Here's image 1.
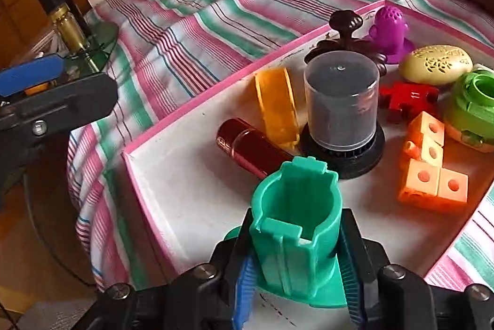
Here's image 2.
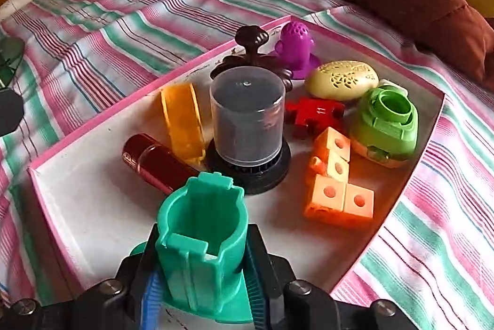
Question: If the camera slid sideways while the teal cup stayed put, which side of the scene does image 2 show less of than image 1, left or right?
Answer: left

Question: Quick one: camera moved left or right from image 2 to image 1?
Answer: left

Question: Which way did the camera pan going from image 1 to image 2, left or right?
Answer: right

